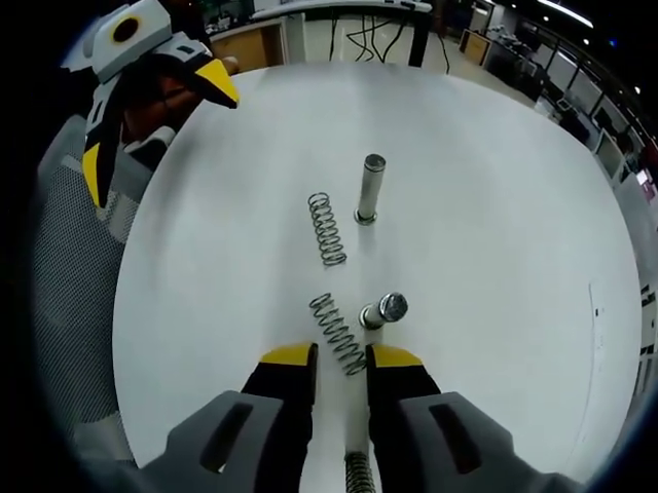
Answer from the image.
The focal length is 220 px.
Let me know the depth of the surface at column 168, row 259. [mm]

Somewhere near 150 mm.

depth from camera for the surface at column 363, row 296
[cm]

Depth: 14 cm.

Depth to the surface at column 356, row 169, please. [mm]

I'd estimate 180 mm.

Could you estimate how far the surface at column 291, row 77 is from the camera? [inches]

About 10 in from the camera.

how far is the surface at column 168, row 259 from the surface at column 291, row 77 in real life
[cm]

About 32 cm.

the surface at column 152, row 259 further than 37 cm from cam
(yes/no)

No.

